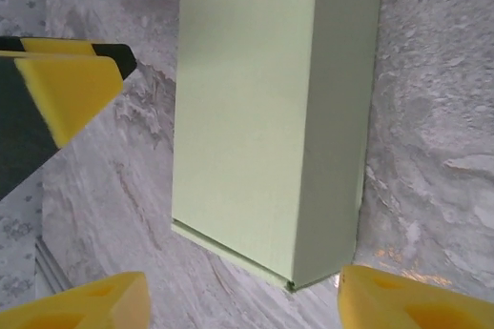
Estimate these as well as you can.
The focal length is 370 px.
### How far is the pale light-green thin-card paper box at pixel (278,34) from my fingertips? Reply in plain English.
Straight-line range from the fingertips to the pale light-green thin-card paper box at pixel (278,34): 0.104 metres.

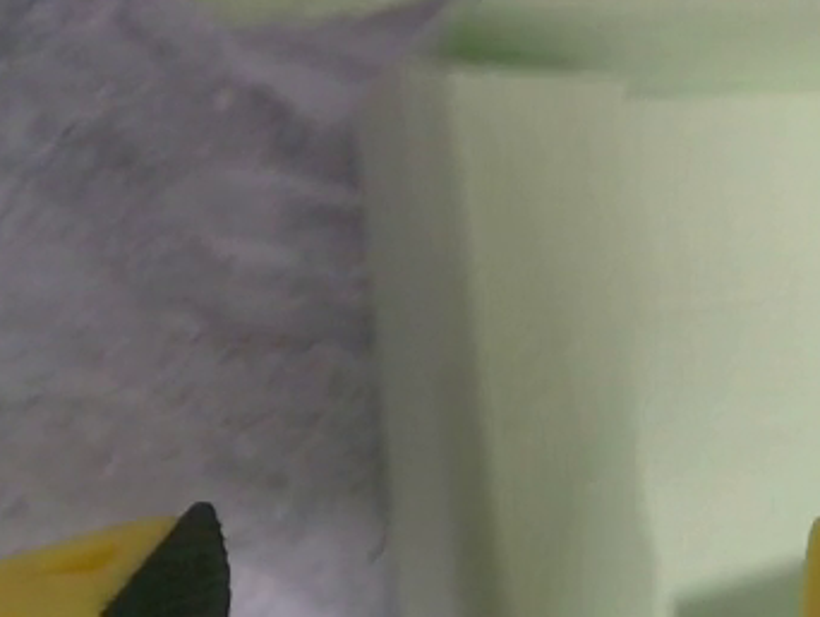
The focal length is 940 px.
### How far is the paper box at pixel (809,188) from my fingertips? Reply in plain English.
Straight-line range from the fingertips to the paper box at pixel (809,188): 0.098 metres.

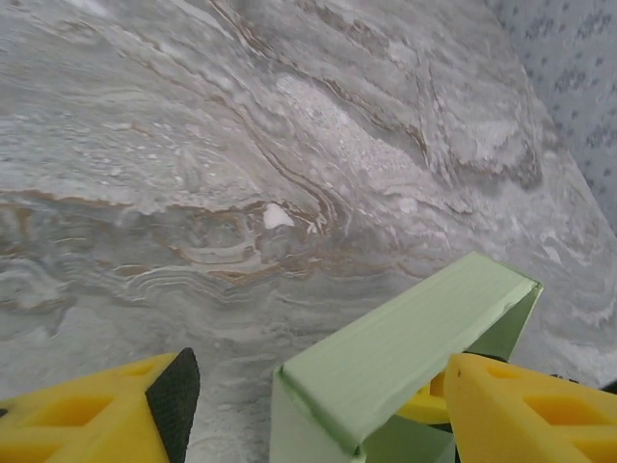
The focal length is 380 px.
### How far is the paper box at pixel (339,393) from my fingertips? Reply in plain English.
Straight-line range from the fingertips to the paper box at pixel (339,393): 0.035 metres.

